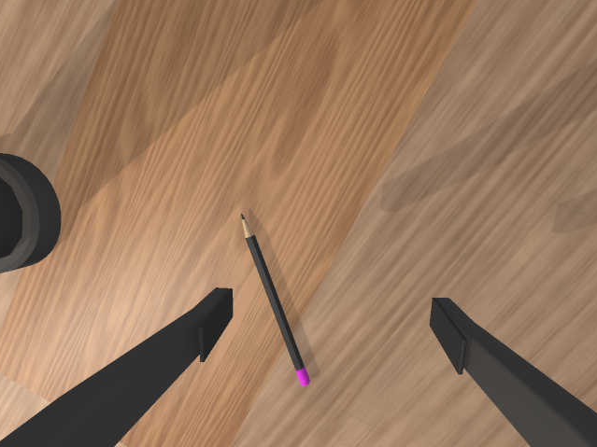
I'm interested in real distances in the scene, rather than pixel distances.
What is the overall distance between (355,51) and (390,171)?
0.263 feet

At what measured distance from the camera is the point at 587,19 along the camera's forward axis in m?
0.17

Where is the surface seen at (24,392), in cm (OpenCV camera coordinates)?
(-23.3, 14.6, 29.1)

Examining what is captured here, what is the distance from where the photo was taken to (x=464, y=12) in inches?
7.31

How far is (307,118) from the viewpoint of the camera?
8.38 inches

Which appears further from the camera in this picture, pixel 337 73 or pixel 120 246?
pixel 120 246

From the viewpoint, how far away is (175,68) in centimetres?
22.5

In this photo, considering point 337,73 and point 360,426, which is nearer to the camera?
point 337,73

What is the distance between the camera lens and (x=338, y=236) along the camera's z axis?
0.723 ft

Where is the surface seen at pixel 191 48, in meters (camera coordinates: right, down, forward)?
(-0.072, -0.119, 0.221)

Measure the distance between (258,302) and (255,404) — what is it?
0.09m

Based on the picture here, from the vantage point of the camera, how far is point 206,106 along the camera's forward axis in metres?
0.23

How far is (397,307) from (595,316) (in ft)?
0.43

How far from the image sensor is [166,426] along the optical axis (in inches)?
10.62

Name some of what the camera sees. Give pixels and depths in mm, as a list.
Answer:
- pencil (276, 304): 229 mm

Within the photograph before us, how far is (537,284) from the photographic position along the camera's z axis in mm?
199

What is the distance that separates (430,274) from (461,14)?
0.547 ft
